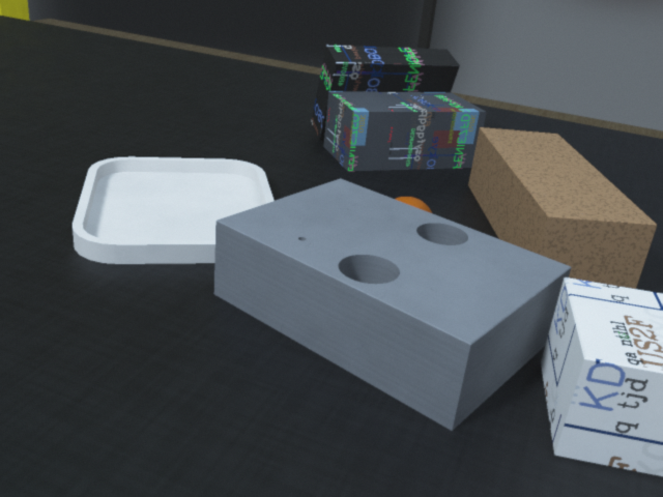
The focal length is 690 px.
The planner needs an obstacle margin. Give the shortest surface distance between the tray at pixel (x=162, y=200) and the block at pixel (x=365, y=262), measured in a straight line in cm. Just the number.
1.3

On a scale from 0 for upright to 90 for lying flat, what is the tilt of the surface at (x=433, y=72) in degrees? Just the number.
17

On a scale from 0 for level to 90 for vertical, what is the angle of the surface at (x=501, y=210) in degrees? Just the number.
90

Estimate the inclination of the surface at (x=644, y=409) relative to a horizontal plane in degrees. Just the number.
90

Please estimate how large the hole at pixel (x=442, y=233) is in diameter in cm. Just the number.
3.1

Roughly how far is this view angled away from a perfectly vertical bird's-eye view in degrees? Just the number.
64

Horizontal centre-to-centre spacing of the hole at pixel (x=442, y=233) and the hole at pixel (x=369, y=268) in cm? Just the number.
6.9

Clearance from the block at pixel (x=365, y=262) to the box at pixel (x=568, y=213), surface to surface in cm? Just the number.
4.4

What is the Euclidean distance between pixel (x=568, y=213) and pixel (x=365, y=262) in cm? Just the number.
14.8

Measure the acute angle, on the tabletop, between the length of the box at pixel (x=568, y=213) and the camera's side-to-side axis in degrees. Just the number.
88

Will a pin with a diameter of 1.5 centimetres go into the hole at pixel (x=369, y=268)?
yes

